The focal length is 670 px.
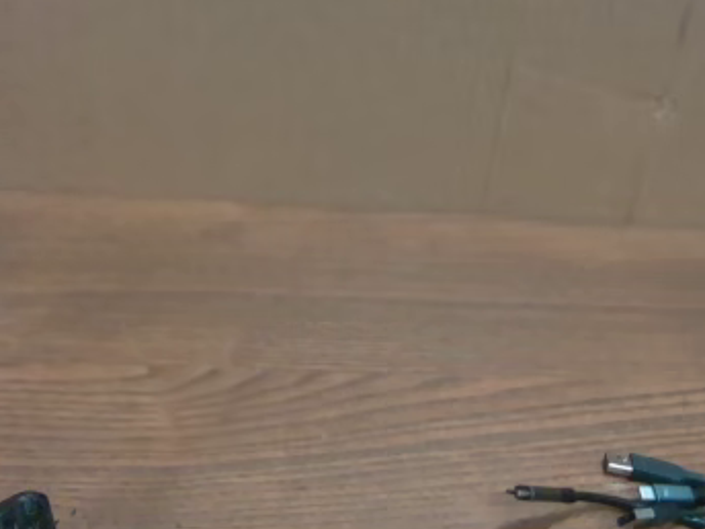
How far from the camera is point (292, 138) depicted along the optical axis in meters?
0.577

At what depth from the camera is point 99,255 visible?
0.504 metres

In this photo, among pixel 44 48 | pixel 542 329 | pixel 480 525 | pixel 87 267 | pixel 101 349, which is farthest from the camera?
pixel 44 48

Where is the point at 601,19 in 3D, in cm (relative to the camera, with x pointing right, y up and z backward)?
(20.5, 20.1, -54.5)

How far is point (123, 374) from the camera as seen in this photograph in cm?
38.4

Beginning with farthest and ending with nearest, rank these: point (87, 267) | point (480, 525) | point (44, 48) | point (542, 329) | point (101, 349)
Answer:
point (44, 48) > point (87, 267) > point (542, 329) > point (101, 349) > point (480, 525)

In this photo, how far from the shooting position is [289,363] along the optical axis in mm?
401

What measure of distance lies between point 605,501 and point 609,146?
1.228 feet

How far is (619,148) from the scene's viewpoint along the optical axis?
59.3 centimetres

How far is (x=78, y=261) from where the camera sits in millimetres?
496

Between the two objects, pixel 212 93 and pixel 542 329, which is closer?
pixel 542 329

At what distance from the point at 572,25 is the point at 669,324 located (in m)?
0.257

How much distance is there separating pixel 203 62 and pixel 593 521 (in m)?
0.440

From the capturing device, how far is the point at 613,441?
0.355 m

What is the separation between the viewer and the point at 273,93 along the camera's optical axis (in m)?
0.561

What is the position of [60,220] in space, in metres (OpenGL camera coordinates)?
(-0.235, 0.035, -0.552)

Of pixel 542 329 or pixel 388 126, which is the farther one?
pixel 388 126

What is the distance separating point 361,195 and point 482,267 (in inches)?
5.34

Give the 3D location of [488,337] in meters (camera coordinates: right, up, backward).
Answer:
(0.092, -0.049, -0.441)

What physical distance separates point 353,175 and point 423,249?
0.097m

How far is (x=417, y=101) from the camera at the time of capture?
1.862 ft

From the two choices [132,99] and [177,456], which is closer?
[177,456]

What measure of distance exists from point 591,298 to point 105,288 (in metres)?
0.351
